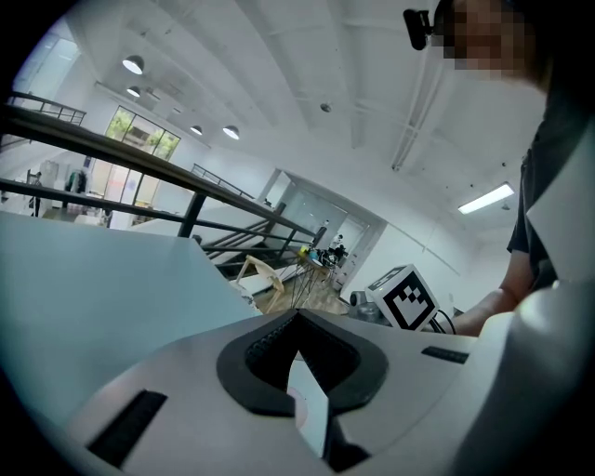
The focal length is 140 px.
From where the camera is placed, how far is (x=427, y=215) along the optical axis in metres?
2.541

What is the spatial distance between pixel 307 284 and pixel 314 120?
162.68 inches

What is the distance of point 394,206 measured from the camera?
9.315 feet

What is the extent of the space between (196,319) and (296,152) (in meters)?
4.533

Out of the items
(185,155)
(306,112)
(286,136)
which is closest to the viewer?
(306,112)

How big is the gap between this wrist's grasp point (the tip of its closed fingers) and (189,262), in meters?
0.549

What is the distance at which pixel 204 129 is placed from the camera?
4195 mm

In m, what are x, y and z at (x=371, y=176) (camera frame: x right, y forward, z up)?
(1.825, 3.056, 1.529)

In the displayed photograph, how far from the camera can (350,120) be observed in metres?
2.501

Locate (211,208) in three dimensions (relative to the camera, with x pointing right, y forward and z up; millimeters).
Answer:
(-1533, 2269, 532)

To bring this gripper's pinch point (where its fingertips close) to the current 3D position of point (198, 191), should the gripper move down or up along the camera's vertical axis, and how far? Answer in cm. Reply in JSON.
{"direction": "up", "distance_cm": 29.1}

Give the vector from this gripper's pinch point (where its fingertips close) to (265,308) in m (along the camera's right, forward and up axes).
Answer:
(-0.400, 1.508, -0.816)

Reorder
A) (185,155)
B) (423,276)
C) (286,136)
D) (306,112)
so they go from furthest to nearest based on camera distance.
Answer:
(185,155)
(286,136)
(306,112)
(423,276)

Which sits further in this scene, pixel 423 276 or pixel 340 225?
pixel 340 225

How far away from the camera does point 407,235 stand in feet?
8.916

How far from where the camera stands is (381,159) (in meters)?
2.957

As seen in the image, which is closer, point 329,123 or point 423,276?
point 423,276

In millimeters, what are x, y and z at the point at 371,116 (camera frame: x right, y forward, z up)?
(1469, 2067, 2410)

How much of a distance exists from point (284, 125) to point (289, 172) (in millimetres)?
1779

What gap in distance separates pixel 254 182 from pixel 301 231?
10.555ft

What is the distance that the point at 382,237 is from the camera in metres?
2.947

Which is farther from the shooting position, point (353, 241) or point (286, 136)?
point (353, 241)

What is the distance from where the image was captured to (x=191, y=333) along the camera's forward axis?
0.796 ft

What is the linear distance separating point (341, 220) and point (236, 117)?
5470 mm

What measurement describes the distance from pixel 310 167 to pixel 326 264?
2881mm

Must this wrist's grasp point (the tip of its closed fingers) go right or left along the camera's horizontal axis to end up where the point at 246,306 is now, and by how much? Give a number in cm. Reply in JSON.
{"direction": "left", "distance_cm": 18.4}

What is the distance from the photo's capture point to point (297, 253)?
6.252 feet
